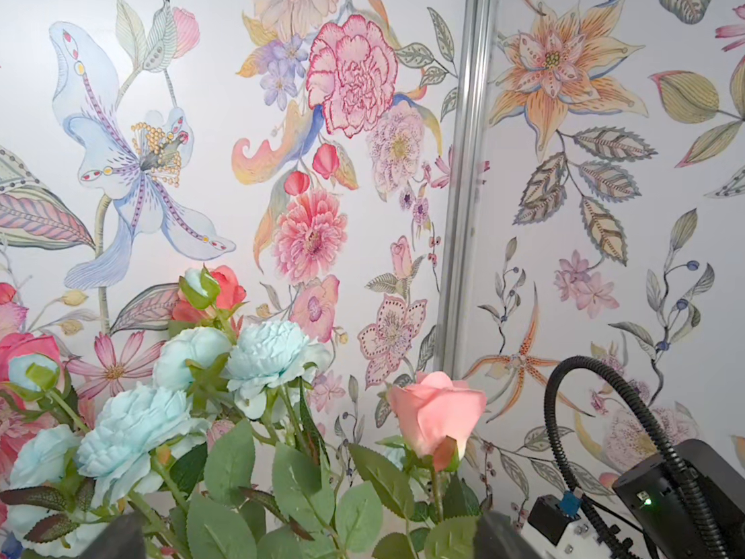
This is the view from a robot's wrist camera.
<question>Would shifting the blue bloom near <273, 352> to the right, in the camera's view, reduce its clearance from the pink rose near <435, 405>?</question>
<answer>yes</answer>
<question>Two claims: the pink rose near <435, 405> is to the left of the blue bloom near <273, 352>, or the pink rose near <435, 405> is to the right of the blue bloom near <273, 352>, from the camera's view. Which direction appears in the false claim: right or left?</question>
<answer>left</answer>
